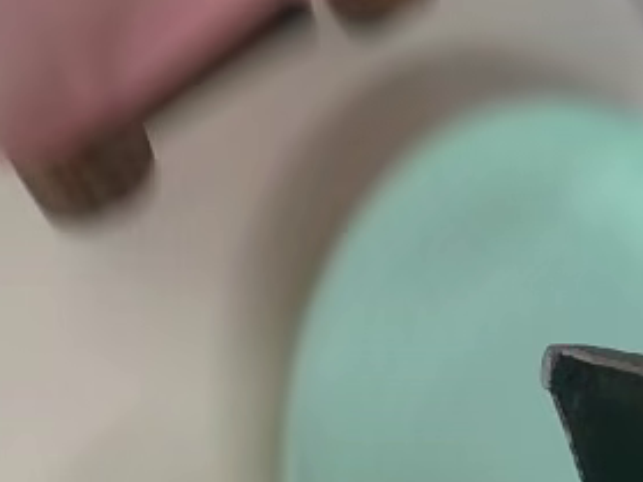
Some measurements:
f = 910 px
1. Estimate how far from the lens pixel (296,139) is.
23.8 centimeters
2. Camera distance of pixel (565,100)?
30.3 centimeters
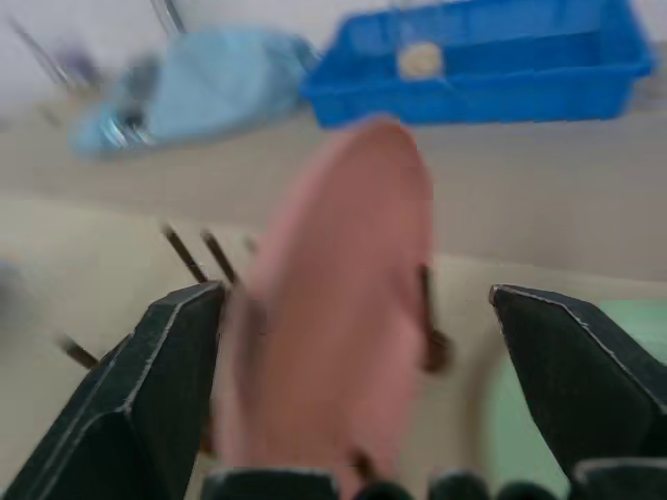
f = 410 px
3. Estimate how far from the lens pixel (127,376) is.
6.0 centimeters
4. Camera distance of pixel (569,390)?
7.2 centimeters
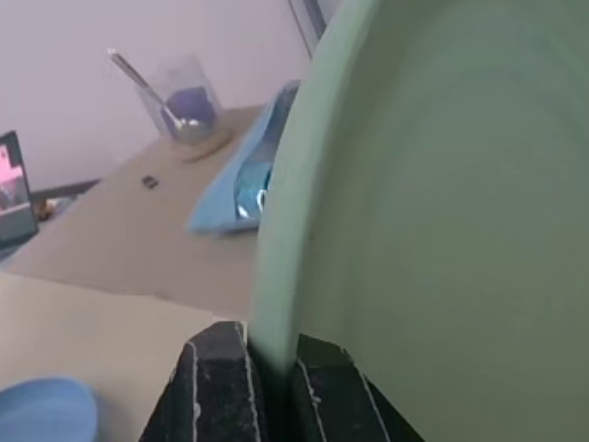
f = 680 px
5. Estimate how far from the lens pixel (475,258) is.
14.2 centimeters
6. Camera distance of pixel (6,265)?
84.2 centimeters
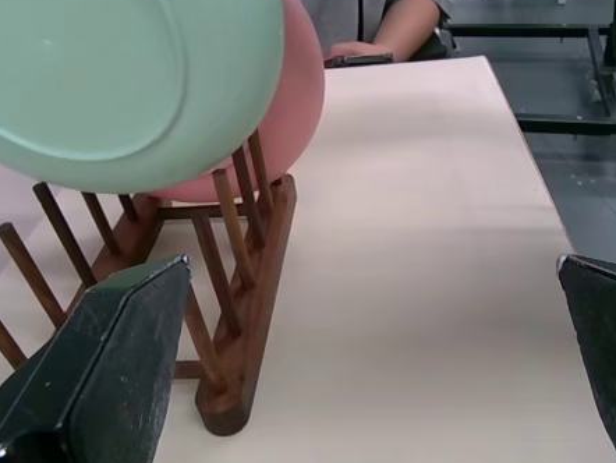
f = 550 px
7. Estimate how far from the lens pixel (427,320) is.
31.3 centimeters
8. Camera distance of pixel (503,281)?
33.0 centimeters
